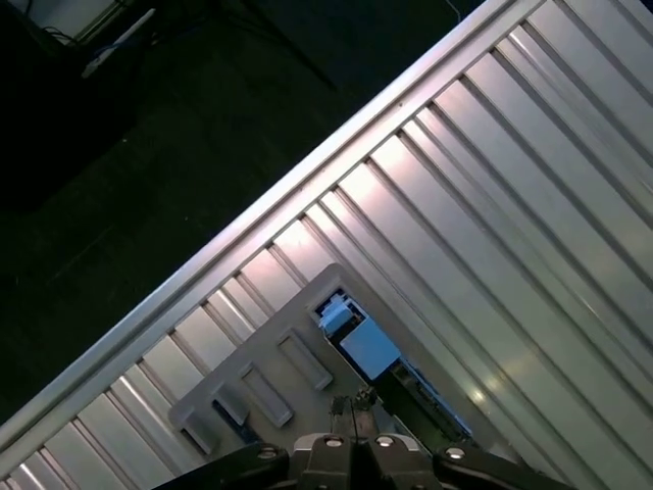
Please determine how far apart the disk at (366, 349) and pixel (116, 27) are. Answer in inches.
Looks like 49.4 in.
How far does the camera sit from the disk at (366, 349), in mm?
The depth is 210 mm.
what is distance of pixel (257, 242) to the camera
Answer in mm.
Depth: 371 mm.
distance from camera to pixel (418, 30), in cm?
It's roughly 121.4 cm from the lens.
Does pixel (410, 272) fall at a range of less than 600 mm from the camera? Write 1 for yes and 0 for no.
1
